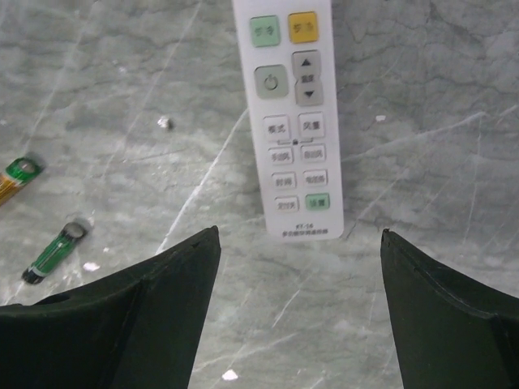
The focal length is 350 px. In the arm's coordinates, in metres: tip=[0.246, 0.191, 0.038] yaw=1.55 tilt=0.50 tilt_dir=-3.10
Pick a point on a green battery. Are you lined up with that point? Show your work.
Green battery: pixel (58, 250)
Spot straight below the gripper: (300, 226)
Offset right in the image ≈ -0.125 m
Offset up in the image ≈ -0.021 m
Image right, in the arm's axes = (cos(yaw), sin(yaw)) = (cos(1.55), sin(1.55)) = (0.021, 1.000)
Image up, in the arm's axes = (-sin(yaw), cos(yaw)) = (-1.000, 0.021)
Move = offset right · image right + offset up · image up = -0.125 · (0.021, 1.000) + (-0.021) · (-1.000, 0.021) = (0.018, -0.125) m
New position = tip + move = (0.246, 0.191) + (0.018, -0.125) = (0.264, 0.066) m
Length of the move = √(0.018² + (-0.125)²) = 0.126 m
Lined up (within 0.02 m)? 0.126 ≥ 0.02, so no
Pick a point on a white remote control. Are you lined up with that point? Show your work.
White remote control: pixel (283, 27)
Spot straight below the gripper: (300, 226)
Offset right in the image ≈ -0.005 m
Offset up in the image ≈ 0.081 m
Image right, in the arm's axes = (cos(yaw), sin(yaw)) = (cos(1.55), sin(1.55)) = (0.021, 1.000)
Image up, in the arm's axes = (-sin(yaw), cos(yaw)) = (-1.000, 0.021)
Move = offset right · image right + offset up · image up = -0.005 · (0.021, 1.000) + 0.081 · (-1.000, 0.021) = (-0.081, -0.003) m
New position = tip + move = (0.246, 0.191) + (-0.081, -0.003) = (0.165, 0.188) m
Length of the move = √((-0.081)² + (-0.003)²) = 0.081 m
Lined up (within 0.02 m)? 0.081 ≥ 0.02, so no
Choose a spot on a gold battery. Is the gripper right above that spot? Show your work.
Gold battery: pixel (23, 170)
Spot straight below the gripper: (300, 226)
Offset right in the image ≈ -0.130 m
Offset up in the image ≈ 0.023 m
Image right, in the arm's axes = (cos(yaw), sin(yaw)) = (cos(1.55), sin(1.55)) = (0.021, 1.000)
Image up, in the arm's axes = (-sin(yaw), cos(yaw)) = (-1.000, 0.021)
Move = offset right · image right + offset up · image up = -0.130 · (0.021, 1.000) + 0.023 · (-1.000, 0.021) = (-0.026, -0.130) m
New position = tip + move = (0.246, 0.191) + (-0.026, -0.130) = (0.220, 0.061) m
Length of the move = √((-0.026)² + (-0.130)²) = 0.133 m
Lined up (within 0.02 m)? 0.133 ≥ 0.02, so no
